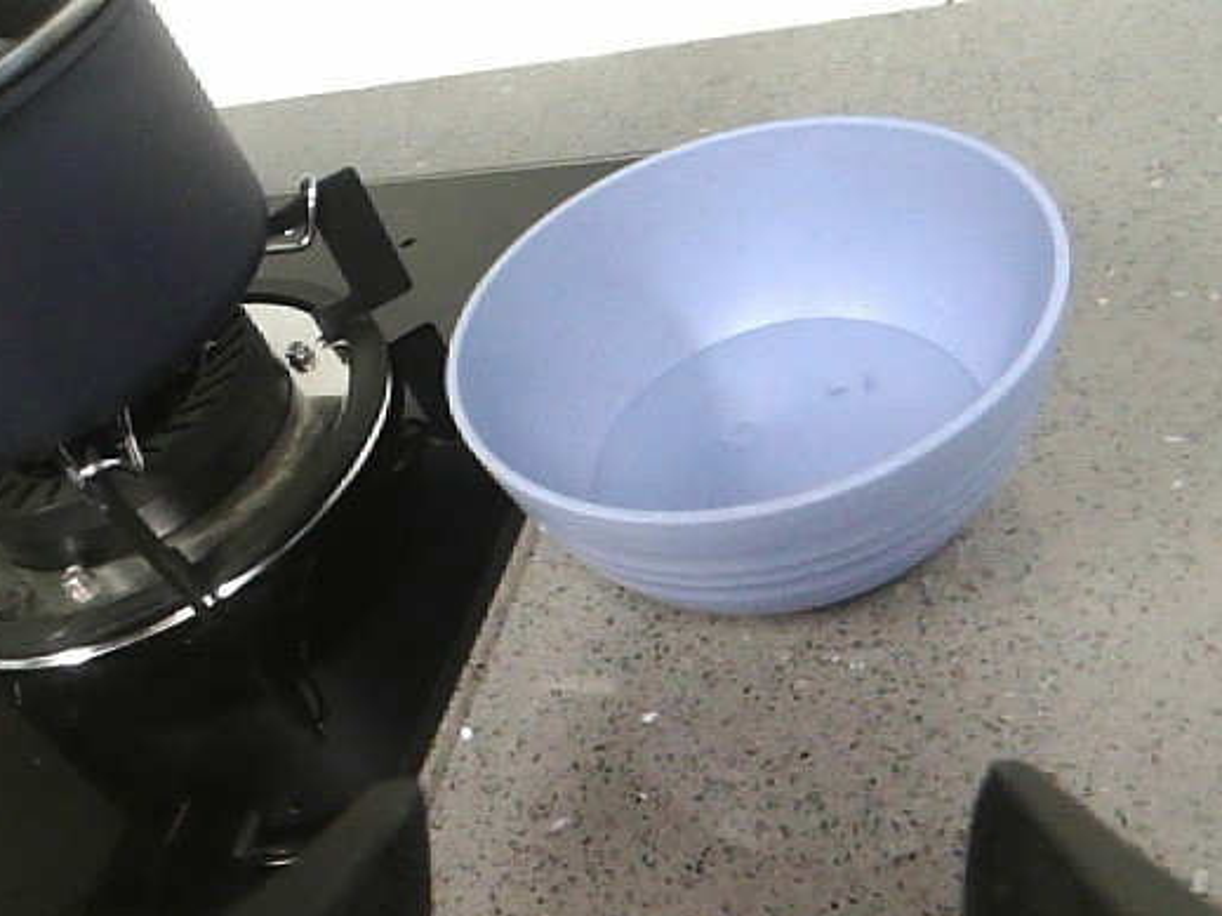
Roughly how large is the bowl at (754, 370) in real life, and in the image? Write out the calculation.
Actual size ≈ 14.1 cm
Edge pixels: (448, 366), (1048, 366)
Apparent size = 1048 − 448 = 600 px
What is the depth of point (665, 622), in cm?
31.1
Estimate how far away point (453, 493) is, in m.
0.363
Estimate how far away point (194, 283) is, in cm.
32.0
